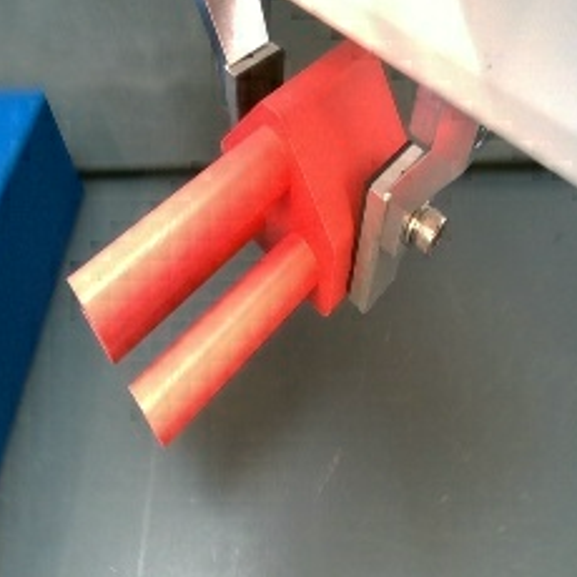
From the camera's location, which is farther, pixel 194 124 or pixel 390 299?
pixel 194 124

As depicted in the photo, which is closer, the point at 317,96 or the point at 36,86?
the point at 317,96

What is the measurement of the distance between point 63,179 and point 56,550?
140 millimetres

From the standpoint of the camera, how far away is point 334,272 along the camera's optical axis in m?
0.126

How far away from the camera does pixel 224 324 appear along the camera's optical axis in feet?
0.372

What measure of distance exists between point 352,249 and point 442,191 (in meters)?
0.136

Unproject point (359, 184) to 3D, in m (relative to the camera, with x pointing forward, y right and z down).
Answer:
(0.127, 0.023, -0.025)

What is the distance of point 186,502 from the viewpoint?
0.499 feet

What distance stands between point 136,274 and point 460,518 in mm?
137

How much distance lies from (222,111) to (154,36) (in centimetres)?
4.8

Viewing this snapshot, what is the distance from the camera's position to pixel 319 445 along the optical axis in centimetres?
16.4

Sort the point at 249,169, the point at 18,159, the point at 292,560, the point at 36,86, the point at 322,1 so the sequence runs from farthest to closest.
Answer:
1. the point at 36,86
2. the point at 18,159
3. the point at 292,560
4. the point at 249,169
5. the point at 322,1

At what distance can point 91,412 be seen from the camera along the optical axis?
169mm

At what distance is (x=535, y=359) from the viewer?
0.184 metres

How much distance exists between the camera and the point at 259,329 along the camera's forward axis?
11.9cm

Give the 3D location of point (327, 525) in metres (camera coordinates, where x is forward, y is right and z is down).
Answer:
(0.149, 0.015, 0.069)

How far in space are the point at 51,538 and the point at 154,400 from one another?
3.30 inches

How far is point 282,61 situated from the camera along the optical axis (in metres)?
0.151

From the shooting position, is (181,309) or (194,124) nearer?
(181,309)

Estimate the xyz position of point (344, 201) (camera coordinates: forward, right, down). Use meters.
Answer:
(0.123, 0.018, -0.020)

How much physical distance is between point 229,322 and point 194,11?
16.6 cm

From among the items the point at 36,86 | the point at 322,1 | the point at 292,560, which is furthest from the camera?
the point at 36,86

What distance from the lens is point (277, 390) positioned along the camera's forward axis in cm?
17.6
